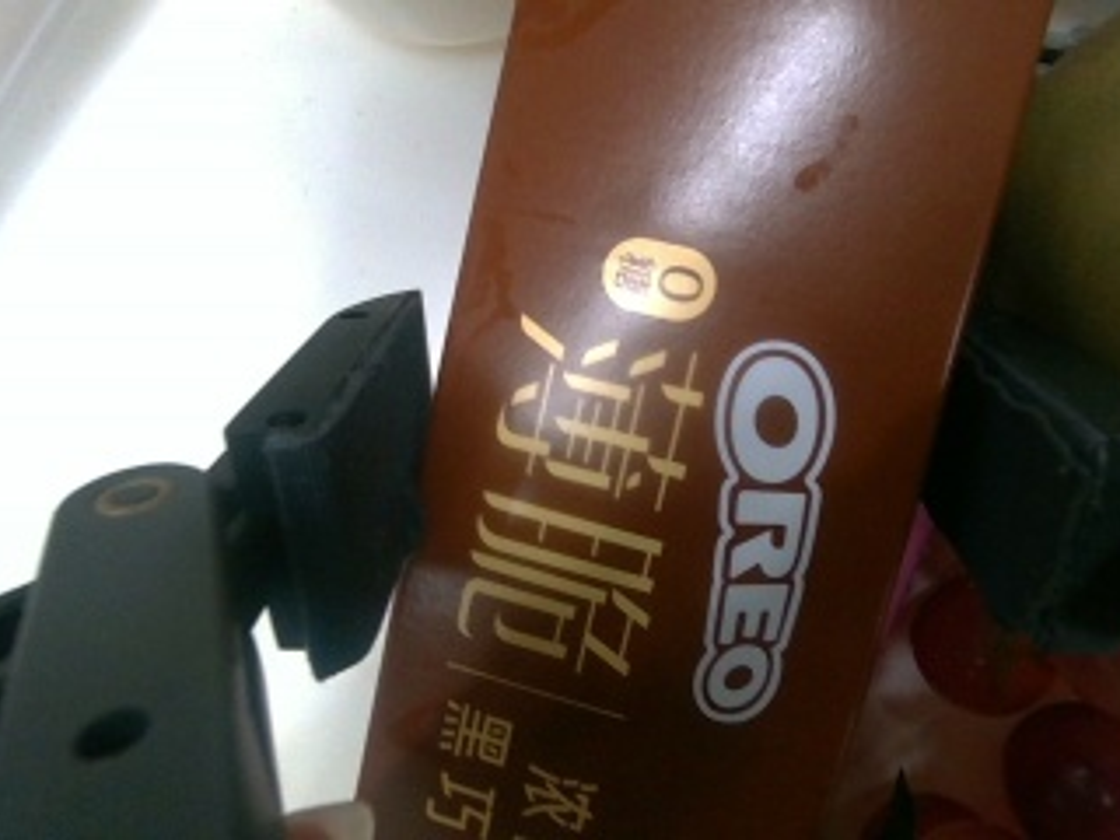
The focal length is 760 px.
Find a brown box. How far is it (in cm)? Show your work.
Pixel: (719, 421)
Edges: (443, 359), (922, 465)
Apparent size = √((922 − 443)² + (465 − 359)²) = 491 px
Actual size ≈ 5.9 cm
Distance from the camera = focal length × actual size ÷ apparent size = 760 × 5.9 ÷ 491 = 9.1 cm
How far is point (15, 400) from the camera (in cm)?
14.6
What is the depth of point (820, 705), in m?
0.092
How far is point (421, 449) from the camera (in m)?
0.095
